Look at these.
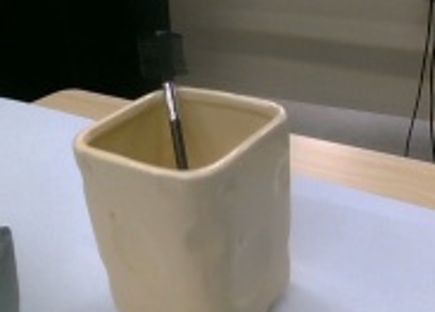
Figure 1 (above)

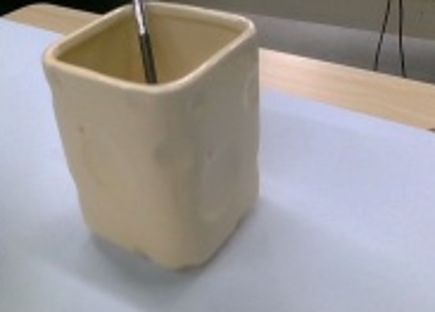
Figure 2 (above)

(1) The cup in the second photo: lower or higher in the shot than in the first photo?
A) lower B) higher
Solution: B
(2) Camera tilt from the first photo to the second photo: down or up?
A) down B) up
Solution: A
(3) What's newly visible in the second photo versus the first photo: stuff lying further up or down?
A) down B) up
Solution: A
